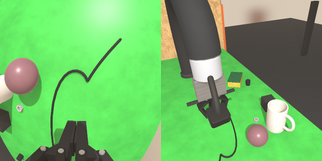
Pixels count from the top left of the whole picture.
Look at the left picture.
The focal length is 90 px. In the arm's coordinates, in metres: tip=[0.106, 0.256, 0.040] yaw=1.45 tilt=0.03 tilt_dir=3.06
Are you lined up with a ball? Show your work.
Ball: pixel (21, 76)
Spot straight below the gripper: (80, 104)
Offset right in the picture ≈ -0.084 m
Offset up in the picture ≈ 0.063 m
Picture right, in the arm's axes = (cos(yaw), sin(yaw)) = (cos(1.45), sin(1.45)) = (0.121, 0.993)
Picture up, in the arm's axes = (-sin(yaw), cos(yaw)) = (-0.993, 0.121)
Move = offset right · picture right + offset up · picture up = -0.084 · (0.121, 0.993) + 0.063 · (-0.993, 0.121) = (-0.073, -0.076) m
Target = tip + move = (0.106, 0.256) + (-0.073, -0.076) = (0.033, 0.180) m
Distance to move = √((-0.073)² + (-0.076)²) = 0.105 m
Lined up (within 0.02 m)? 0.105 ≥ 0.02, so no
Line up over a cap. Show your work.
Cap: pixel (20, 157)
Spot straight below the gripper: (80, 104)
Offset right in the picture ≈ -0.233 m
Offset up in the picture ≈ -0.227 m
Picture right, in the arm's axes = (cos(yaw), sin(yaw)) = (cos(1.45), sin(1.45)) = (0.121, 0.993)
Picture up, in the arm's axes = (-sin(yaw), cos(yaw)) = (-0.993, 0.121)
Move = offset right · picture right + offset up · picture up = -0.233 · (0.121, 0.993) + (-0.227) · (-0.993, 0.121) = (0.197, -0.259) m
Target = tip + move = (0.106, 0.256) + (0.197, -0.259) = (0.303, -0.003) m
Distance to move = √(0.197² + (-0.259)²) = 0.325 m
Lined up before the move (within 0.02 m)? 0.325 ≥ 0.02, so no
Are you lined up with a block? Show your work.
Block: pixel (0, 119)
Spot straight below the gripper: (80, 104)
Offset right in the picture ≈ -0.206 m
Offset up in the picture ≈ -0.039 m
Picture right, in the arm's axes = (cos(yaw), sin(yaw)) = (cos(1.45), sin(1.45)) = (0.121, 0.993)
Picture up, in the arm's axes = (-sin(yaw), cos(yaw)) = (-0.993, 0.121)
Move = offset right · picture right + offset up · picture up = -0.206 · (0.121, 0.993) + (-0.039) · (-0.993, 0.121) = (0.014, -0.209) m
Target = tip + move = (0.106, 0.256) + (0.014, -0.209) = (0.120, 0.047) m
Distance to move = √(0.014² + (-0.209)²) = 0.209 m
Lined up (within 0.02 m)? 0.209 ≥ 0.02, so no
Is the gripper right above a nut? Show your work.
Nut: pixel (18, 108)
Spot straight below the gripper: (80, 104)
Offset right in the picture ≈ -0.155 m
Offset up in the picture ≈ -0.016 m
Picture right, in the arm's axes = (cos(yaw), sin(yaw)) = (cos(1.45), sin(1.45)) = (0.121, 0.993)
Picture up, in the arm's axes = (-sin(yaw), cos(yaw)) = (-0.993, 0.121)
Move = offset right · picture right + offset up · picture up = -0.155 · (0.121, 0.993) + (-0.016) · (-0.993, 0.121) = (-0.003, -0.156) m
Target = tip + move = (0.106, 0.256) + (-0.003, -0.156) = (0.103, 0.100) m
Distance to move = √((-0.003)² + (-0.156)²) = 0.156 m
Lined up (within 0.02 m)? 0.156 ≥ 0.02, so no
